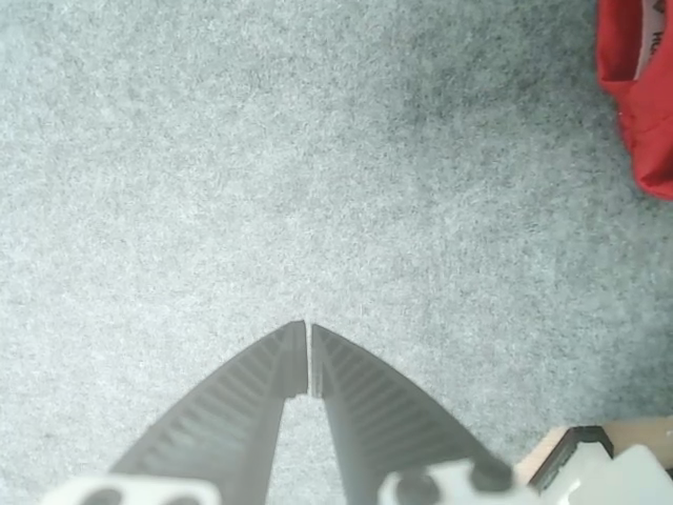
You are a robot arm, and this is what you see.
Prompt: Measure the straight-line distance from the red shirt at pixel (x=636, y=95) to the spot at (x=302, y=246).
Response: 14.0cm.

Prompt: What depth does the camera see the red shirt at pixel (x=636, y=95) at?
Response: 16.3cm.

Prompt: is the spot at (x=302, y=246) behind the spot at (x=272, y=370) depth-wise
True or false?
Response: True.

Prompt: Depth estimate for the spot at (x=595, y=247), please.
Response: 19.8cm.

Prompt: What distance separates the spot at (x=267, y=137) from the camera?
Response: 20.6cm.

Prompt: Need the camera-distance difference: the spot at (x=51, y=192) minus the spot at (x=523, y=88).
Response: 4.2cm.

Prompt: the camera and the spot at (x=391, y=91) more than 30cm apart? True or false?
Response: False.

